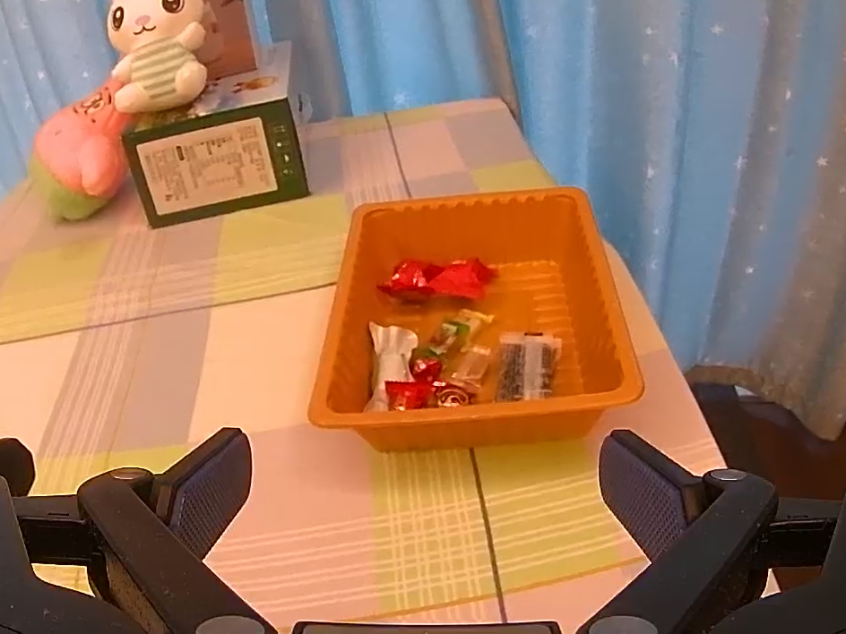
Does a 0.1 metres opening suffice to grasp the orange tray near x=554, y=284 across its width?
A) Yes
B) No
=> B) No
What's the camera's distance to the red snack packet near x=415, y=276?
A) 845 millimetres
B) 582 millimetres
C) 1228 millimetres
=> B) 582 millimetres
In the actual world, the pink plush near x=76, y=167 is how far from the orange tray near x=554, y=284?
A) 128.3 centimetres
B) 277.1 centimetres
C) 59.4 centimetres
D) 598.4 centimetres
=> C) 59.4 centimetres
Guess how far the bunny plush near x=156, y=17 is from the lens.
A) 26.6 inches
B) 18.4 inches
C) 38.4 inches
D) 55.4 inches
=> A) 26.6 inches
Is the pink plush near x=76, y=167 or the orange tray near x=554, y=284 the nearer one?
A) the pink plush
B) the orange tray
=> B) the orange tray
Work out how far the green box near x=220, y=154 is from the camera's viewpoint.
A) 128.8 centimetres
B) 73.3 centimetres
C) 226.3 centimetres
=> B) 73.3 centimetres
